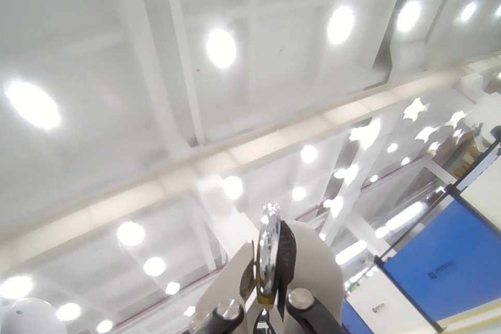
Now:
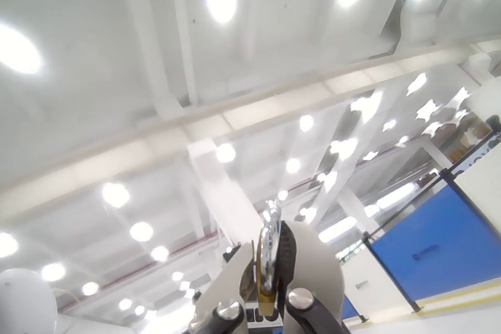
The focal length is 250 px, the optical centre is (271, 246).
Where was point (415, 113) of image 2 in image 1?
[413, 135]
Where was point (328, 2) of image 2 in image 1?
[321, 42]
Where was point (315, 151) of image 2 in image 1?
[320, 178]
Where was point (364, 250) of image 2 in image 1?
[377, 272]
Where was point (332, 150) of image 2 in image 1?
[336, 176]
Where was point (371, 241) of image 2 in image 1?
[384, 262]
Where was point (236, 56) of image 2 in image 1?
[239, 97]
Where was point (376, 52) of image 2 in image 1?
[370, 83]
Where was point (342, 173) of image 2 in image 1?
[348, 198]
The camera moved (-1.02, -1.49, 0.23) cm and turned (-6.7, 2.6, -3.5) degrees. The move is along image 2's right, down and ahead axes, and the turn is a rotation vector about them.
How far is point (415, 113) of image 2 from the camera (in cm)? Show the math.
Same point in image 1: (413, 135)
Lens distortion: too large to triangulate
Depth ≈ 489.6 cm
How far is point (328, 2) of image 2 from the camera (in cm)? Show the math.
Same point in image 1: (321, 42)
Lens distortion: too large to triangulate
Depth ≈ 272.8 cm
